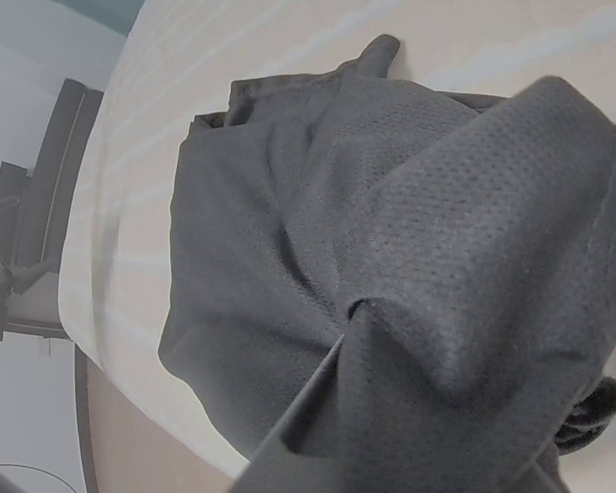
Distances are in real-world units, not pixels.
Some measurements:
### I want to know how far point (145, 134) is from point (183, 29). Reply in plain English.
That's roughly 176 millimetres.

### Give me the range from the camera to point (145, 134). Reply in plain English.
447 millimetres from the camera.

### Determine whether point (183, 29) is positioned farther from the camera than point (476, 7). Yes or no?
Yes.

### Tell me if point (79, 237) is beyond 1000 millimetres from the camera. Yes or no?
No.

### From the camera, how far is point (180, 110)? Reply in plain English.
The camera is 368 millimetres from point (180, 110).

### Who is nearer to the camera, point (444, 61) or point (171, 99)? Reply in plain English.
I'd say point (444, 61).

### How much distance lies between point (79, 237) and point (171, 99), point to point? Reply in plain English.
I get 455 millimetres.

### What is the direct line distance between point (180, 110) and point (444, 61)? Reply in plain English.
Estimated: 328 millimetres.

